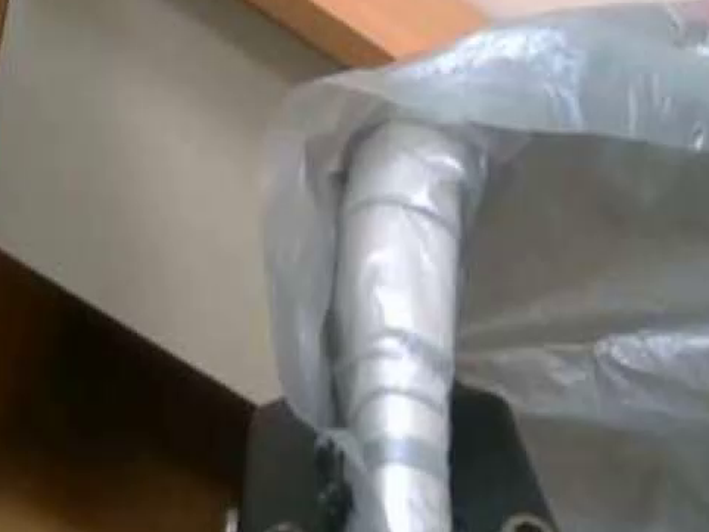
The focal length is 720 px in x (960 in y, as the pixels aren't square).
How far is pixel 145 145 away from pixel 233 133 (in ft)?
0.150

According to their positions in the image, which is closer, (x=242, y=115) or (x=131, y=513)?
(x=242, y=115)

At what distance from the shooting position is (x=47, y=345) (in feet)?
2.051

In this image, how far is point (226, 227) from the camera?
368 millimetres

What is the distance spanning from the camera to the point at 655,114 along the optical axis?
5.67 inches

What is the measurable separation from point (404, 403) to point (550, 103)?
56 mm

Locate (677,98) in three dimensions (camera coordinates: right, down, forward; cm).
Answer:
(6.2, -2.4, 14.4)

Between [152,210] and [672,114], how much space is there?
278 mm

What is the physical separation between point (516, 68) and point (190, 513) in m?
0.557

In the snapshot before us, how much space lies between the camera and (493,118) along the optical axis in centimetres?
13.7

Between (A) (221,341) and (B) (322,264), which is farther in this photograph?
(A) (221,341)

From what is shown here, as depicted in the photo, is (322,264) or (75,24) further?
(75,24)

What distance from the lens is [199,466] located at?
0.679 metres

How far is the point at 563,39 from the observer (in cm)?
14.5

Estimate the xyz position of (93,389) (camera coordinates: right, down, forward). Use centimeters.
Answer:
(-25.0, 8.9, 67.3)

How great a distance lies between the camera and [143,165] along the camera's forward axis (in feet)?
1.185

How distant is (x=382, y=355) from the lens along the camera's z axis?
0.117 metres

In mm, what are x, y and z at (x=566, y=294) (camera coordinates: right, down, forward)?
(47, 5, 163)

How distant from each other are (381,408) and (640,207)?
75 mm

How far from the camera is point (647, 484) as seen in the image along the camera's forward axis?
17.1 centimetres

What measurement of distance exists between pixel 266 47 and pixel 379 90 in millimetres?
216

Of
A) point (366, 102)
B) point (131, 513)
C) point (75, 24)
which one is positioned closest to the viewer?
point (366, 102)

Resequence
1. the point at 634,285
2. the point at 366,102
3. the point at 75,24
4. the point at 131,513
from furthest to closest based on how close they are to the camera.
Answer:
1. the point at 131,513
2. the point at 75,24
3. the point at 634,285
4. the point at 366,102
